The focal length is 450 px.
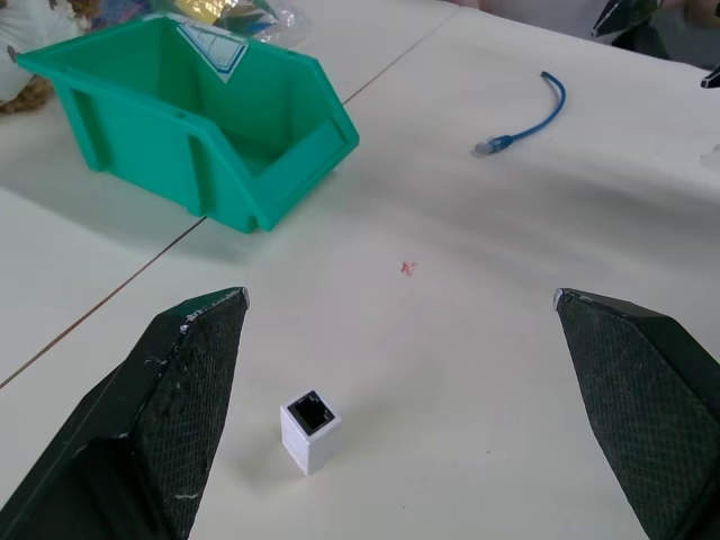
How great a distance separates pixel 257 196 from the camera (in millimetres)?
254

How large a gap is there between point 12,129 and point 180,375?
1.296ft

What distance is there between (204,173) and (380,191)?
131mm

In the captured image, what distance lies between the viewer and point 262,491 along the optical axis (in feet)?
0.616

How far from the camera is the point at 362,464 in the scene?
7.82 inches

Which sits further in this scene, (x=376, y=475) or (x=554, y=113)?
(x=554, y=113)

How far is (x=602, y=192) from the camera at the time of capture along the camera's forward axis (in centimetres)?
35.7

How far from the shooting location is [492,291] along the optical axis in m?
0.274

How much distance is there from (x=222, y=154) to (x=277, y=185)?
0.137 feet

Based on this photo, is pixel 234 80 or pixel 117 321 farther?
pixel 234 80

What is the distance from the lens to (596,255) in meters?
0.304

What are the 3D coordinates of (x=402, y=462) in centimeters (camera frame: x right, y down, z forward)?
(1.9, 8.7, 19.9)

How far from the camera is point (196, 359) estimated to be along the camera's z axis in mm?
73

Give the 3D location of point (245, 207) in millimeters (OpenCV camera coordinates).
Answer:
(-69, -39, 269)

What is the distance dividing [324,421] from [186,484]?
0.395ft

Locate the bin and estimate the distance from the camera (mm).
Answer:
(191, 125), 234 mm

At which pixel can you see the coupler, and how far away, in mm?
(309,430), 179 mm

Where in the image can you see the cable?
(540, 126)

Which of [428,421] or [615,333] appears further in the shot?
[428,421]

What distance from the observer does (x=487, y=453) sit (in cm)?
20.2
